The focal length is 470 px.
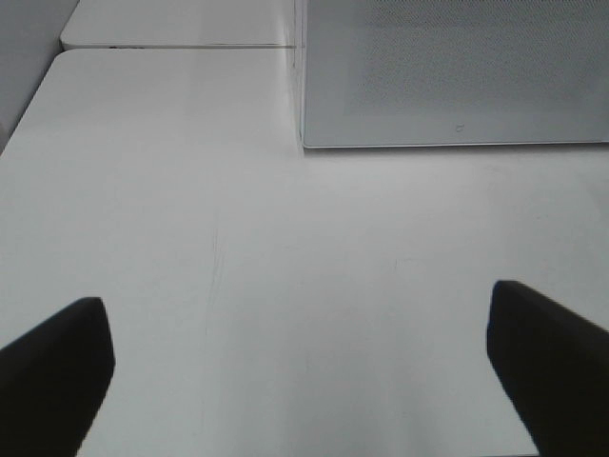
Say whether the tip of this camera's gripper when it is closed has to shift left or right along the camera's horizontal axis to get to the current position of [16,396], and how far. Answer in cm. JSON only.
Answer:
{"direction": "left", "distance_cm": 5.0}

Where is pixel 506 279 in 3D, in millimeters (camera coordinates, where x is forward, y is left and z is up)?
(424, -183, -64)

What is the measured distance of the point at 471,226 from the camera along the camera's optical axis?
0.465m

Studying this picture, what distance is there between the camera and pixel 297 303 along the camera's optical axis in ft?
1.331

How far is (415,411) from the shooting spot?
34.6cm

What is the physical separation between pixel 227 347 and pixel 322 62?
0.266m

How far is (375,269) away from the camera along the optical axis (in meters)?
0.429

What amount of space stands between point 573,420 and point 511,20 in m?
0.415

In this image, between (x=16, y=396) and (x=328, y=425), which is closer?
(x=16, y=396)

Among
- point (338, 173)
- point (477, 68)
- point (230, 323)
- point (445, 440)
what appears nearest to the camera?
point (445, 440)

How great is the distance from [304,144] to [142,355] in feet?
0.876

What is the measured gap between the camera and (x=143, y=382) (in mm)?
359

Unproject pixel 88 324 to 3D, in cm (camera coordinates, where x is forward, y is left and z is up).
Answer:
(10.9, 4.9, -2.7)

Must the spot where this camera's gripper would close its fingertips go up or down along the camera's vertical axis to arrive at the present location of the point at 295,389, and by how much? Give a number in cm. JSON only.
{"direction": "down", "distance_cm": 10.6}

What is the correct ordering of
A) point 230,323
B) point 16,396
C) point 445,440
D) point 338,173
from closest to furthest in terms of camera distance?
point 16,396, point 445,440, point 230,323, point 338,173

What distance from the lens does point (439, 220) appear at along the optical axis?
0.469m

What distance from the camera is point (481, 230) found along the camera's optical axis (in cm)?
46.0

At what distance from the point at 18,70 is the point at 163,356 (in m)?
0.417

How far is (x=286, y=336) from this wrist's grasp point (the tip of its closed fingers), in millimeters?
275

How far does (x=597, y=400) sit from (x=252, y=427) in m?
0.297

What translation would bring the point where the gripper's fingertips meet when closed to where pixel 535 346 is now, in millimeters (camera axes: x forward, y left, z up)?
(-20, -50, 2)

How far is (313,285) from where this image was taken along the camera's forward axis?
0.418m

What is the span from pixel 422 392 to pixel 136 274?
0.261 metres

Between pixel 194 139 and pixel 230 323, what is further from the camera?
pixel 194 139

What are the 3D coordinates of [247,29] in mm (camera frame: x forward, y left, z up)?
(720, 84, 271)

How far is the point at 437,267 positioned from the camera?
431mm

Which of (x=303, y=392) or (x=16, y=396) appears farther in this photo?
(x=303, y=392)
